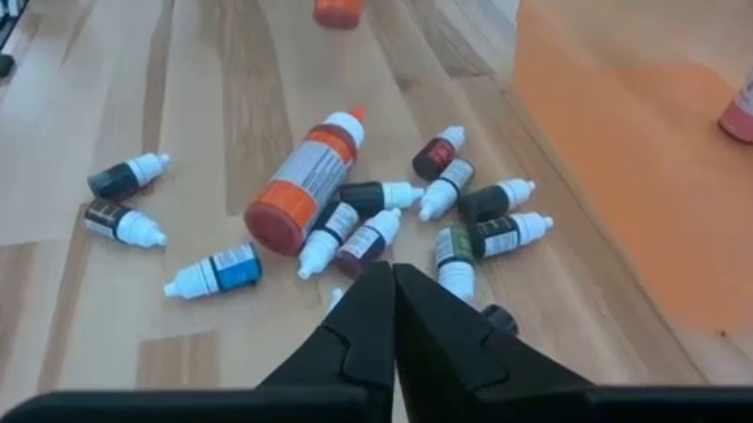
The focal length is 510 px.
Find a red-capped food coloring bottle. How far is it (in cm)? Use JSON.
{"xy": [283, 212], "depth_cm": 26.1}
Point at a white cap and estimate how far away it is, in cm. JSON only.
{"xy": [139, 230], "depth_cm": 27.2}
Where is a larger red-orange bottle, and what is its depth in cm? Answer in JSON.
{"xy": [338, 5], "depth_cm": 33.9}
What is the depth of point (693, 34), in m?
0.417
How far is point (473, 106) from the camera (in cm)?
37.7
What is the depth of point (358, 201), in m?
0.285
